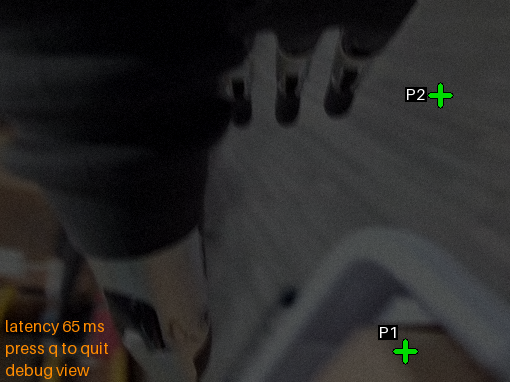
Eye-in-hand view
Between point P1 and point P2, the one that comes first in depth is point P1.
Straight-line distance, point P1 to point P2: 0.845 metres.
